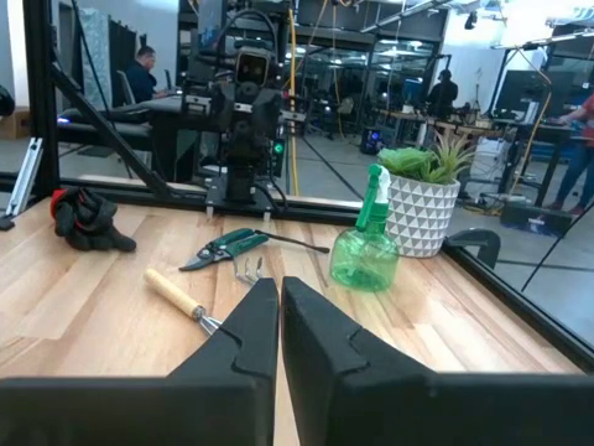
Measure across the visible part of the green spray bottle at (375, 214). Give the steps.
Real size ≈ 15.7 cm
Edge pixels: (357, 289), (386, 170)
Apparent size = sqrt((386 - 357)^2 + (289 - 170)^2) = 122 px
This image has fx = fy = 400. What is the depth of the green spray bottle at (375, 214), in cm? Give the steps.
Depth = focal length * real size / apparent size = 400 * 15.7 / 122 = 51.5 cm
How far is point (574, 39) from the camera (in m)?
4.305
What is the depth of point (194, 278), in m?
0.513
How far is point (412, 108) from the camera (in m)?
5.247
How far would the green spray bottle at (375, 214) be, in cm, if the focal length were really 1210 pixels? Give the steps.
Depth = focal length * real size / apparent size = 1210 * 15.7 / 122 = 155.7 cm
